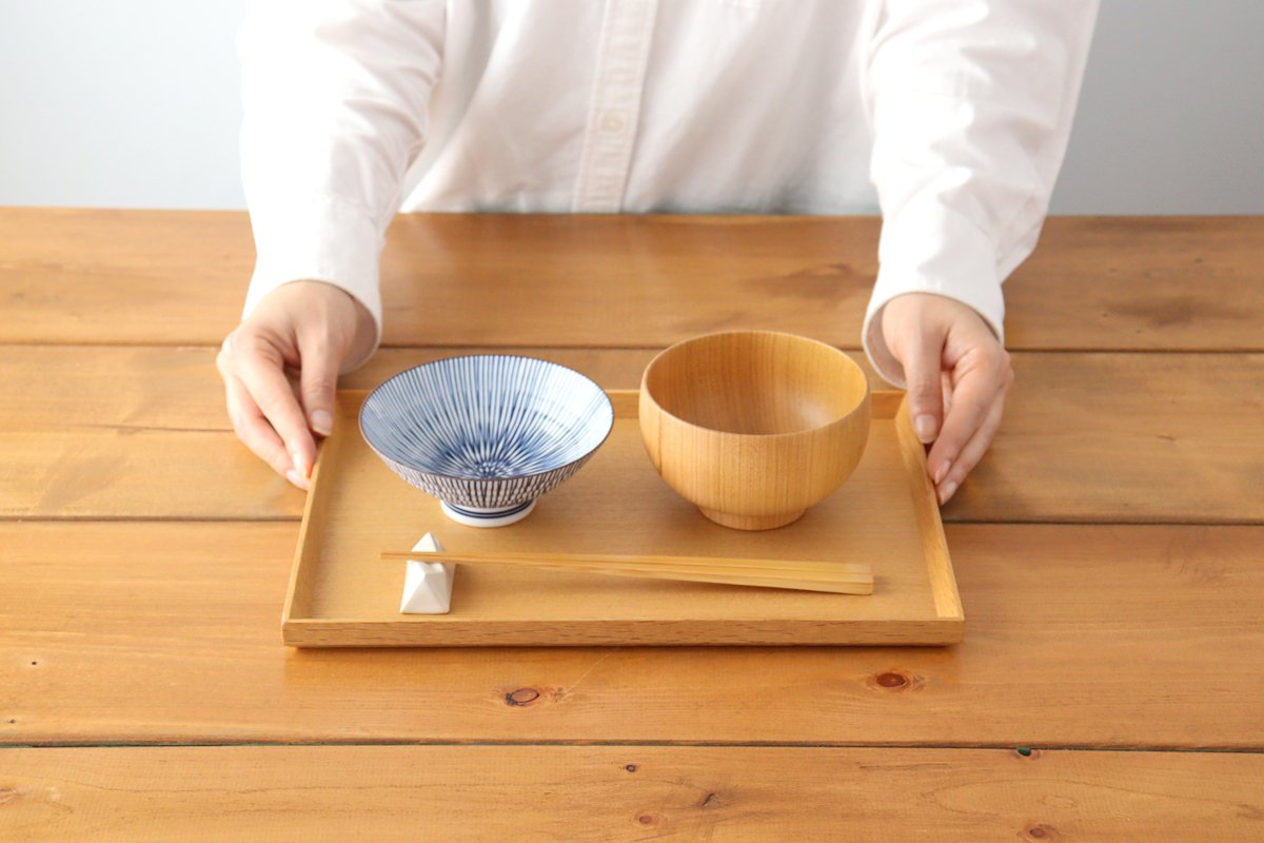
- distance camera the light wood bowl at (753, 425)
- 96.8 centimeters
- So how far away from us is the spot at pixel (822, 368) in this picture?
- 95.8 centimeters
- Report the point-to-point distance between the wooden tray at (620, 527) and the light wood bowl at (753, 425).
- 9.4 centimeters
